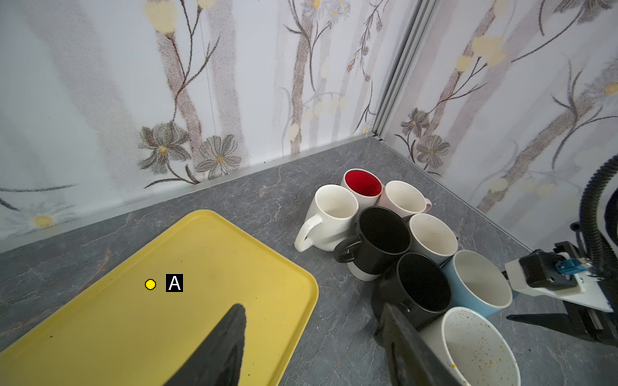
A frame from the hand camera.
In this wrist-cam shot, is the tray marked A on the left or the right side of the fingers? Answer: left
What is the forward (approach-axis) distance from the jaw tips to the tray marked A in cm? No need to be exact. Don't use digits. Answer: sixteen centimetres
